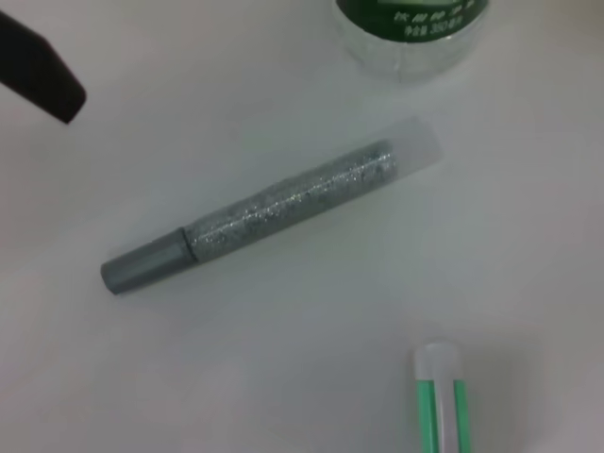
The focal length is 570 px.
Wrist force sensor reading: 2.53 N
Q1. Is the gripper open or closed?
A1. Can't tell from this view

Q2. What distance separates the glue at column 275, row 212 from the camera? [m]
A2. approx. 0.204 m

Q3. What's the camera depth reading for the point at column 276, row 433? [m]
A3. approx. 0.196 m

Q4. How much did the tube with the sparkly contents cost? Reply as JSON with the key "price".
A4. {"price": "cannot tell from the photo"}

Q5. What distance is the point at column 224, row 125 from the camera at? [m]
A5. approx. 0.226 m

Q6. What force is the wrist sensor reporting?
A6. The wrist sensor is reporting a force of 2.53 N.

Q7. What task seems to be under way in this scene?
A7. Unclear, possibly picking up tabletop items

